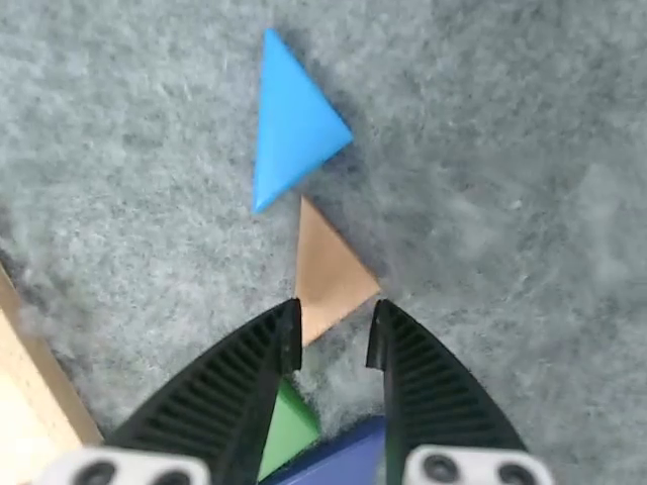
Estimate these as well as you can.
Give me the range from the camera to point <341, 354>. Give it in inches.
=> 5.7
Find the depth of point <340, 271>. Give it in inches.
=> 5.2
Estimate the distance between the camera and point <242, 54>. Give it in inches.
=> 4.8
